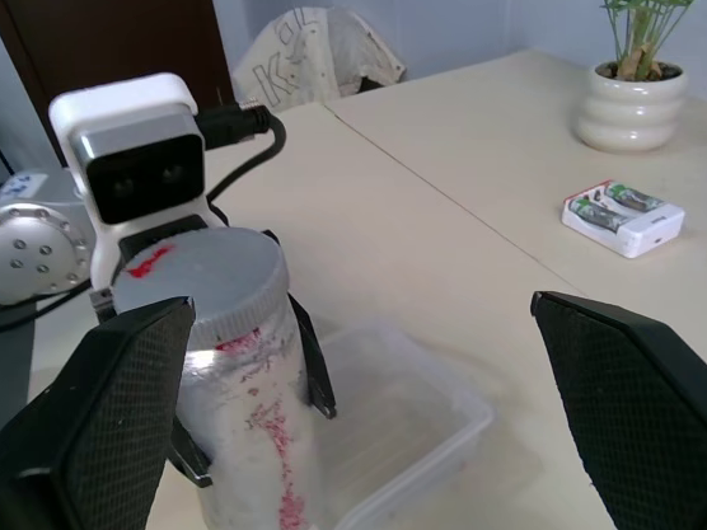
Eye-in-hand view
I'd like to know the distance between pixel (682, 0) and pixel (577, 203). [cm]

Close to 24.5 centimeters.

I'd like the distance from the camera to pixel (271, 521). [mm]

Pixel (271, 521) sits about 194 millimeters away.

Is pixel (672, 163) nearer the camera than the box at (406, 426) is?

no

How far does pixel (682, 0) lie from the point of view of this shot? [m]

It's about 0.501 meters away.

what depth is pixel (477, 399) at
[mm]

Depth: 286 millimeters.

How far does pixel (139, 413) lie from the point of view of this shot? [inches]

About 2.8 inches from the camera.

